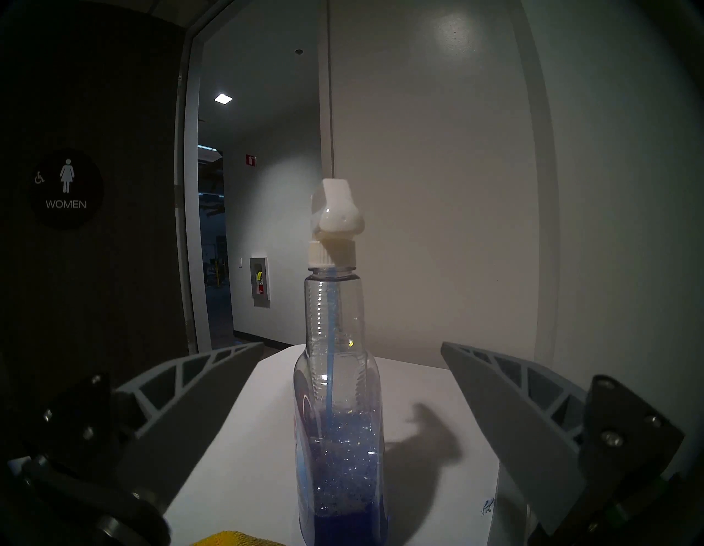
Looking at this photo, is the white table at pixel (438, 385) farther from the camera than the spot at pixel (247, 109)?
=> No.
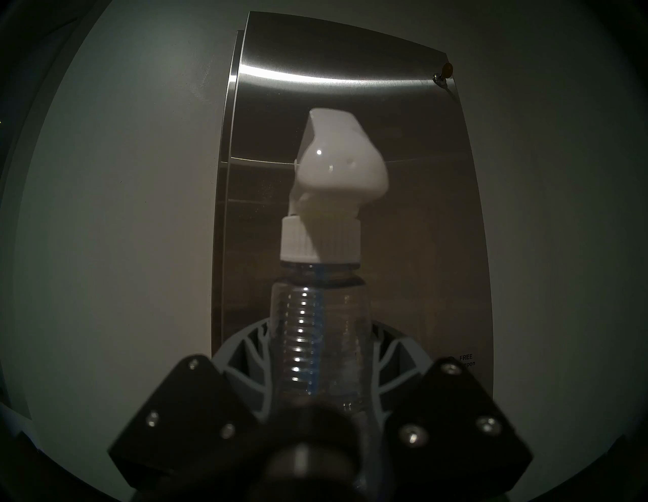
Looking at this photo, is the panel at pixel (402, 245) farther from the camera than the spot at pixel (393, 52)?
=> No.
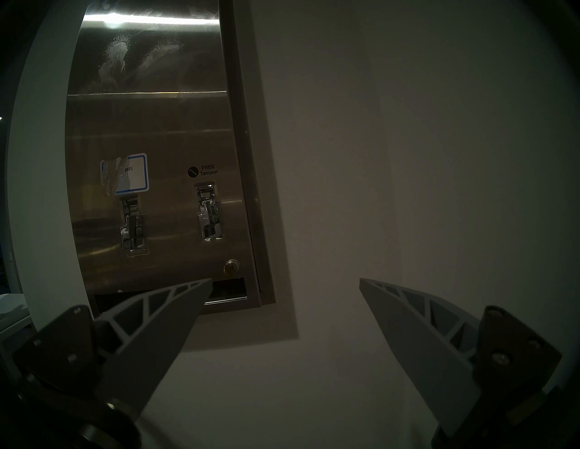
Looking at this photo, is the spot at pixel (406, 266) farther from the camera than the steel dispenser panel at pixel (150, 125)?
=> Yes.
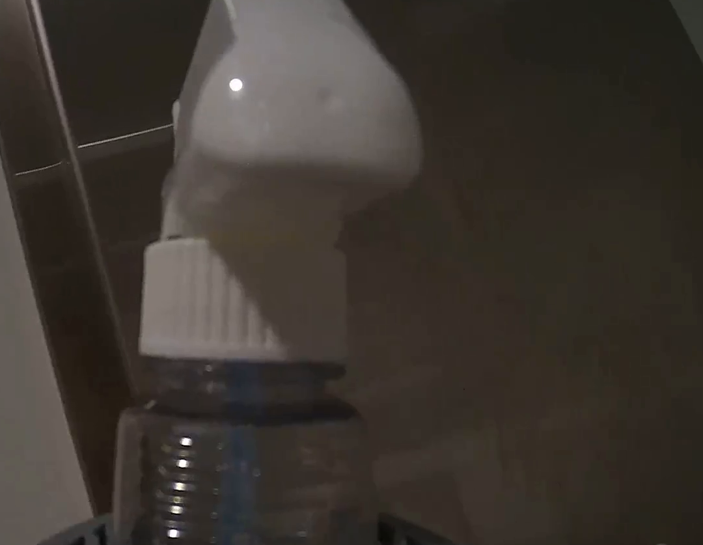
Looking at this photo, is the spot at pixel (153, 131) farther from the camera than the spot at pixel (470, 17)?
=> No.
